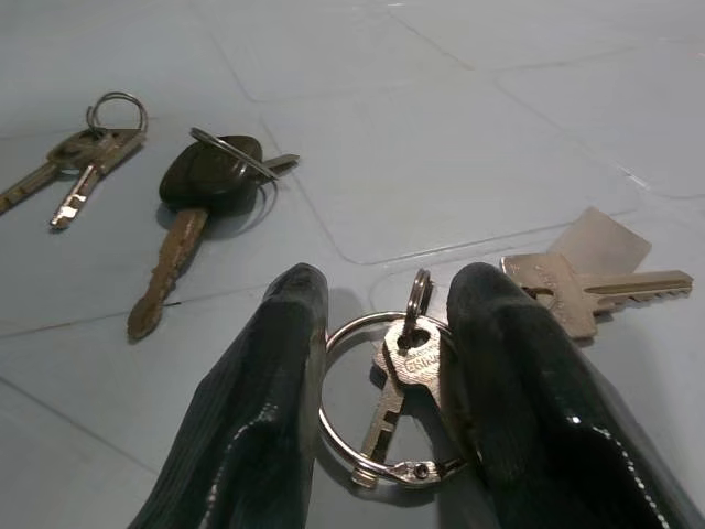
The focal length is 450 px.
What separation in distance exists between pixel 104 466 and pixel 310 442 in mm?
42

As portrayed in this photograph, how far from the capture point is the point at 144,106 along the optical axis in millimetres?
189

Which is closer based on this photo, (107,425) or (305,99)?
(107,425)

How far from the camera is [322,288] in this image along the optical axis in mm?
103

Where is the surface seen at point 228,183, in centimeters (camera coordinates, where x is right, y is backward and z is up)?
(-3.8, -13.6, 2.3)

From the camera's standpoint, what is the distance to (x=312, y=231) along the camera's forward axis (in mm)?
136

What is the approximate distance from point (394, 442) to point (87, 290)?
3.56 inches

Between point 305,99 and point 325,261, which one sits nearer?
point 325,261

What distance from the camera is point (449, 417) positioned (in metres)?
0.092

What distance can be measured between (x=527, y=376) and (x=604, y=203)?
101 mm

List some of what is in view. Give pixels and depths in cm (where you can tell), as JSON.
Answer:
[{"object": "large key ring", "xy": [418, 473]}, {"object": "pale tag", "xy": [600, 243], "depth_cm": 13.1}]

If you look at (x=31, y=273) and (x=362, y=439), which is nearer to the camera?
(x=362, y=439)

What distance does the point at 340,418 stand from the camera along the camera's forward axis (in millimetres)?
97

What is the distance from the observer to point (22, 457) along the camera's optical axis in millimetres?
90

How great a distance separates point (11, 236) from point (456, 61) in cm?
19.9

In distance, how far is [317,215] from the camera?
0.463 feet

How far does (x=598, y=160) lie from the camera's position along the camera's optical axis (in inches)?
6.28

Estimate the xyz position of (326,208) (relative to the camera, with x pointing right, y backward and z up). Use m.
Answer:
(-0.008, -0.143, 0.016)
